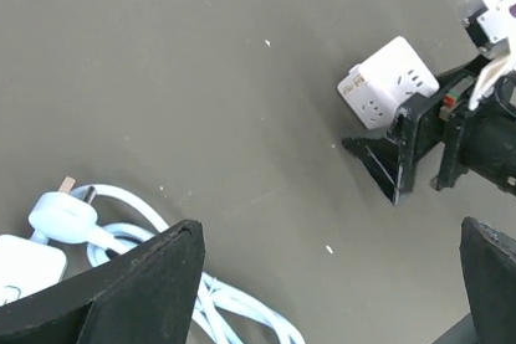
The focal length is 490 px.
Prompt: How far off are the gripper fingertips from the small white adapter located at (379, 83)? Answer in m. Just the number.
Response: 0.272

